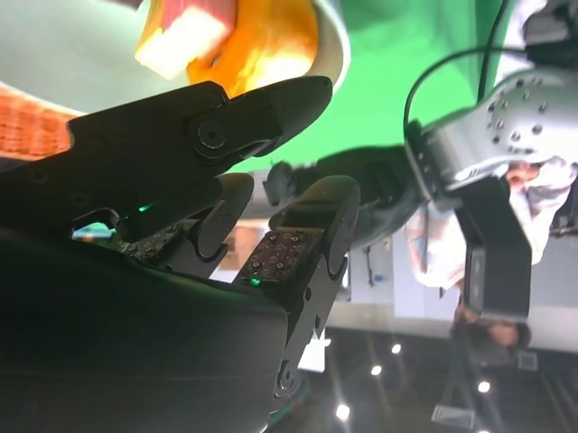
| pixel (x=424, y=346) depth from viewpoint (inches) | 163 |
| depth reading for pixel (x=349, y=331) (inches) | 162 |
| camera range to pixel (x=413, y=45) (inches) | 13 |
| pixel (x=505, y=218) z distance from camera (inches) | 10 |
| which farther pixel (x=60, y=117) vs pixel (x=99, y=40) | pixel (x=60, y=117) |
| lens-to-pixel (x=553, y=341) distance (inches) | 124 |
